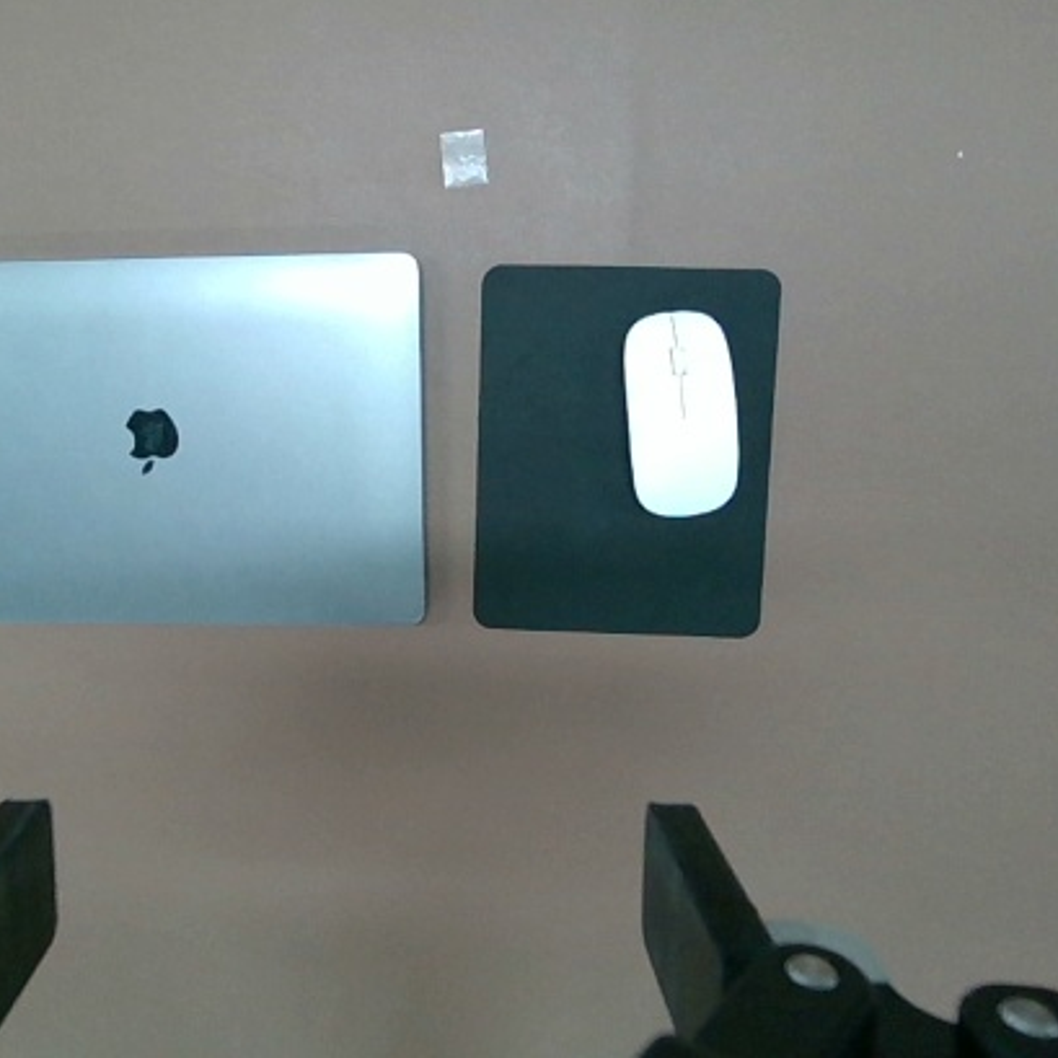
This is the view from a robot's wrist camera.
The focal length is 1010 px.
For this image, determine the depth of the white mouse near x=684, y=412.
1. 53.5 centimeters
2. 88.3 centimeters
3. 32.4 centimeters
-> 1.
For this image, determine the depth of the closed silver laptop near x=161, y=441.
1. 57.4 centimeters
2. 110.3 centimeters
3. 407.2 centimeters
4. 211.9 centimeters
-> 1.
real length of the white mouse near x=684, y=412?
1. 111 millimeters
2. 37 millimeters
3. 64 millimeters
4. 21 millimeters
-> 1.
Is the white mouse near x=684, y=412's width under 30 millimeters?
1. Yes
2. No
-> 2.
